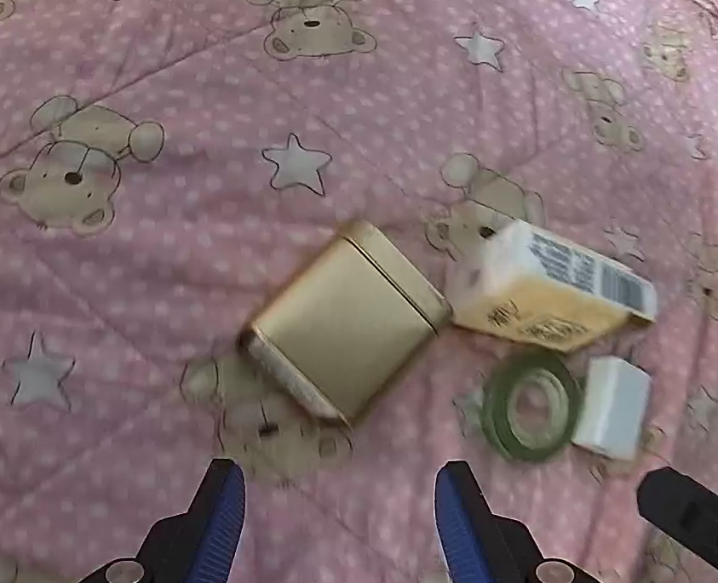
Q: Looking at this photo, is the pink quilt at (169,42) or the gold tin at (343,328) farther from where the picture was taken?
A: pink quilt
Q: Give me the range from the camera to the spot at (507,392). [metres] Round it.
A: 0.21
Q: Looking at this photo, is the spot at (238,1) or the spot at (29,569) farther from where the picture was taken?
A: spot at (238,1)
Q: the spot at (621,461) vs the spot at (182,462), which is further away
A: spot at (621,461)
Q: For the spot at (337,406) and the spot at (279,564), whose distance to the camera is larger?
A: spot at (279,564)
